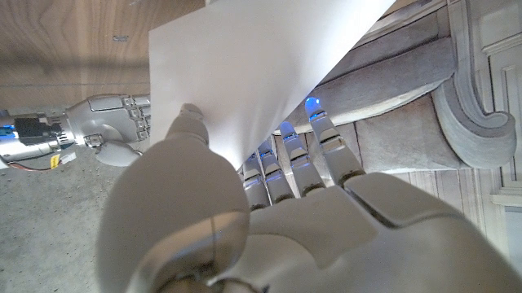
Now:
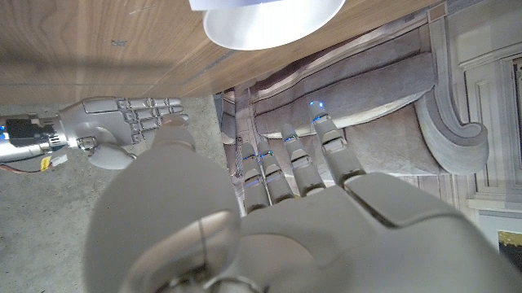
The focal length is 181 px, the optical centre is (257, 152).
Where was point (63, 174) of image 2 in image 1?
[71, 175]
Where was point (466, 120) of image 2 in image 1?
[490, 110]
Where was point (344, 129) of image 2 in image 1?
[354, 123]
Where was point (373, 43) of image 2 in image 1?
[385, 30]
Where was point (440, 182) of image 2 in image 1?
[460, 177]
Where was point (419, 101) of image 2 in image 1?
[437, 90]
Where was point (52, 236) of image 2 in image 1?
[63, 236]
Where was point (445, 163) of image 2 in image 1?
[466, 156]
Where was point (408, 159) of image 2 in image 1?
[424, 153]
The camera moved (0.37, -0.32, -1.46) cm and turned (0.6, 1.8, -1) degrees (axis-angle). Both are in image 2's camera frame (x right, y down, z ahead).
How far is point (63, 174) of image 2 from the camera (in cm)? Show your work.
Match in image 1: (71, 175)
Lens distortion: small
Corrected for the turn = (71, 175) rotated by (-0.6, -1.8, 1) degrees = (58, 174)
Disparity in x = 58 - 63 = -5 px, too small to triangulate
Estimated depth ~ 60.6 cm
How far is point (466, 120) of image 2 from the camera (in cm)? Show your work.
Match in image 1: (490, 110)
Lens distortion: small
Corrected for the turn = (490, 110) rotated by (-0.6, -1.8, 1) degrees = (476, 117)
Disparity in x = 476 - 466 = 10 px
Pixels from centre = 476 - 257 = 219 px
Depth = (focal length * move right - pixels from centre * move ahead) / disparity = (181 * 0.37 - 219 * (-1.46)) / 10 = (66.97 - (-319.74)) / 10 = 386.71 / 10 = 38.7 cm
